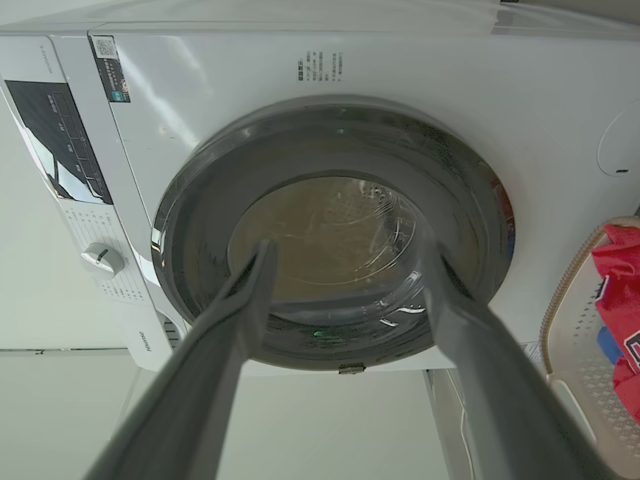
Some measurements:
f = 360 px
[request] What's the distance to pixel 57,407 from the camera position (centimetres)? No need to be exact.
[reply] 145 centimetres.
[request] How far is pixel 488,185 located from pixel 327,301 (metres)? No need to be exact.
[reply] 0.35 metres.
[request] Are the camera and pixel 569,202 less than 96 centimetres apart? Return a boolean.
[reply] True
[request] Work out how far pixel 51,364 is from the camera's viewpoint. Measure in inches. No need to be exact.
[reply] 65 inches.
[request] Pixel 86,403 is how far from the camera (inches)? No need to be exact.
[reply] 58 inches.
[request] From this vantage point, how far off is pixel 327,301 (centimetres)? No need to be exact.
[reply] 65 centimetres.
